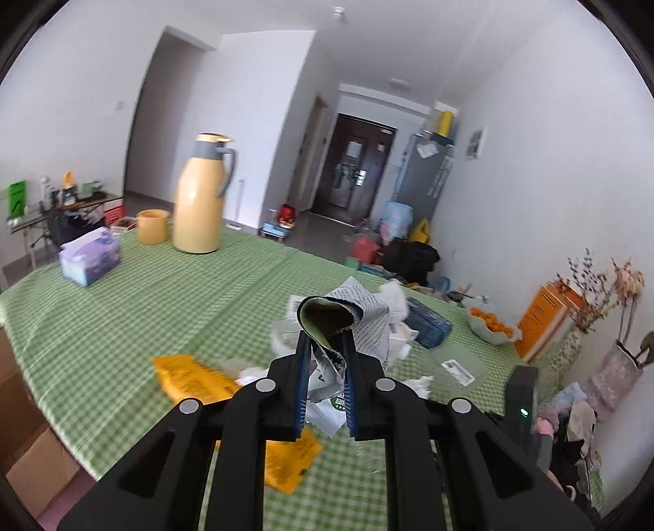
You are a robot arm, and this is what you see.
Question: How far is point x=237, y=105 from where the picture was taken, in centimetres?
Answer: The depth is 245.5 centimetres.

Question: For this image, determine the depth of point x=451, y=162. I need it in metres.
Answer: It's roughly 2.626 metres from the lens.

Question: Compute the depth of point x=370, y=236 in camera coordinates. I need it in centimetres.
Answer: 328.9 centimetres from the camera.

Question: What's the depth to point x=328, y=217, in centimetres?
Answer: The camera is 501.1 centimetres from point x=328, y=217.

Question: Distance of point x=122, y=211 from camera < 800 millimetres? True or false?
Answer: False

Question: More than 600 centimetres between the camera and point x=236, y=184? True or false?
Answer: False

